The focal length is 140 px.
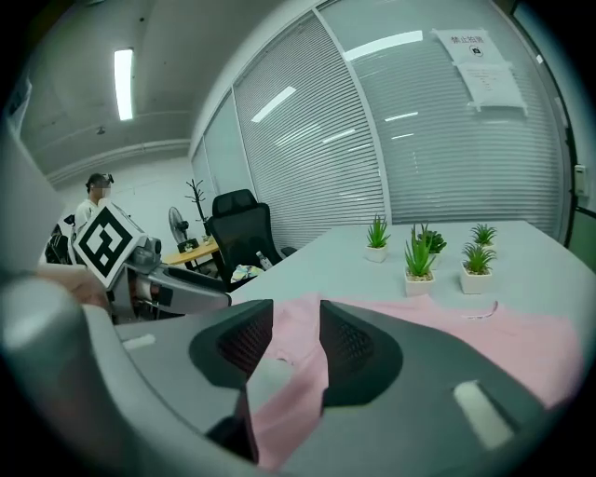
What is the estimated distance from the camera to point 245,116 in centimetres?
106.9

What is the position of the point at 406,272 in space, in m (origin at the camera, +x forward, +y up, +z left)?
(0.220, -0.072, -0.202)

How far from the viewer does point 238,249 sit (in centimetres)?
109.1

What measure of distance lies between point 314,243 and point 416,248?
0.459m

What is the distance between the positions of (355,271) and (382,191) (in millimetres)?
521

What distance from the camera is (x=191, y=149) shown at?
7.353 feet

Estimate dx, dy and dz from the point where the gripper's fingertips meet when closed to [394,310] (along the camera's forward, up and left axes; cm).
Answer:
(8.3, -7.5, -16.7)

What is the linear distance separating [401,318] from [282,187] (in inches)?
42.33

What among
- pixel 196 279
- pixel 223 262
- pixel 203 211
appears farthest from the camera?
pixel 203 211

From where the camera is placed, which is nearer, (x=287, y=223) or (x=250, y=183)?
(x=287, y=223)

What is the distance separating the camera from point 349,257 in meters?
0.431

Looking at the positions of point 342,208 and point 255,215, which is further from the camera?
point 255,215

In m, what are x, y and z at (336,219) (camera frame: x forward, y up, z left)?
(0.877, 0.091, -0.246)

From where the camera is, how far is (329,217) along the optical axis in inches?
35.75

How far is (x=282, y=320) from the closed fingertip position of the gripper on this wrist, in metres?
0.181

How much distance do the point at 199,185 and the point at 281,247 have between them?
233.8 centimetres

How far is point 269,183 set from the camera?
1159 millimetres

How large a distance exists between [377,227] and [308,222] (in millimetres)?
707

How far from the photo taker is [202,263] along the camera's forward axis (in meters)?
2.571

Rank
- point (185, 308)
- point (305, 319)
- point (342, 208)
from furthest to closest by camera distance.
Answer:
point (342, 208), point (305, 319), point (185, 308)

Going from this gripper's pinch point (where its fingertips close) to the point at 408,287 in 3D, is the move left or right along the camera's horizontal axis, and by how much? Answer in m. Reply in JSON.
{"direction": "right", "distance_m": 0.202}

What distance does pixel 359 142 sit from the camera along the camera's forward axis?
0.627 metres

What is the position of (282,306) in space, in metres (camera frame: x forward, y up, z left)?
(0.286, -0.157, 0.033)

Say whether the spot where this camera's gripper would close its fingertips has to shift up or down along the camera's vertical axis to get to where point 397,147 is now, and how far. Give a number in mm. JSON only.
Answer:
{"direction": "up", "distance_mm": 466}

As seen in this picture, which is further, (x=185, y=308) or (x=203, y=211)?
(x=203, y=211)

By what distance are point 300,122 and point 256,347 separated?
1.074 m

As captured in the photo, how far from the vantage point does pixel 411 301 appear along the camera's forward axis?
19.7cm
